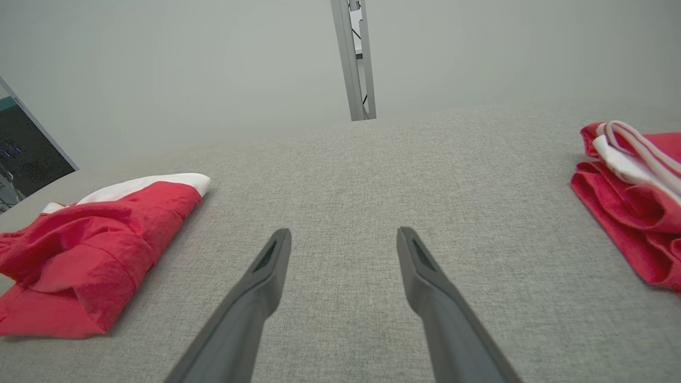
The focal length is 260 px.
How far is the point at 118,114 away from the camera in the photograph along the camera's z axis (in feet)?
2.312

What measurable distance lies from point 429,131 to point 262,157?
212mm

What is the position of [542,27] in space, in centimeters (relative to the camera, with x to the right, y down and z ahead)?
(40.1, -31.9, 49.4)

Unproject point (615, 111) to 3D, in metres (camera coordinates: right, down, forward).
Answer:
(0.324, -0.091, 0.289)

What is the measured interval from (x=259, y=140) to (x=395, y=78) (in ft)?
1.207

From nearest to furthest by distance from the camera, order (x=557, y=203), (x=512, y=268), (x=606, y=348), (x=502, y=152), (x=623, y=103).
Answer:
(x=606, y=348), (x=512, y=268), (x=557, y=203), (x=502, y=152), (x=623, y=103)

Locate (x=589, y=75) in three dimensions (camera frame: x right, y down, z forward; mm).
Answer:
(531, -243, 528)

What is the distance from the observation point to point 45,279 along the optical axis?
17.5cm

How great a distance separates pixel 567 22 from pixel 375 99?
0.398 meters

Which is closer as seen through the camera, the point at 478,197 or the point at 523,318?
the point at 523,318

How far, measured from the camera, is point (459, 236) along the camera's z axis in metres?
0.182

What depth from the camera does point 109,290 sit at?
0.556ft

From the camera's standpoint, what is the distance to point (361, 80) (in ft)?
2.012

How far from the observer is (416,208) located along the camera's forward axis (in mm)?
210

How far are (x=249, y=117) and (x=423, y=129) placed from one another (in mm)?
504

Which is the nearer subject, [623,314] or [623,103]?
[623,314]

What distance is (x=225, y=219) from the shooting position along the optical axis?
242 millimetres

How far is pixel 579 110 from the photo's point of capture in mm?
310

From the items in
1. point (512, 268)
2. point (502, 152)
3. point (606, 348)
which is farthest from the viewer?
point (502, 152)

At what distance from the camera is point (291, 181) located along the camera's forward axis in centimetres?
27.2

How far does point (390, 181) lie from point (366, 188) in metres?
0.023

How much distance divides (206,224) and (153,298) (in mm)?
73

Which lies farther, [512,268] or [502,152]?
[502,152]
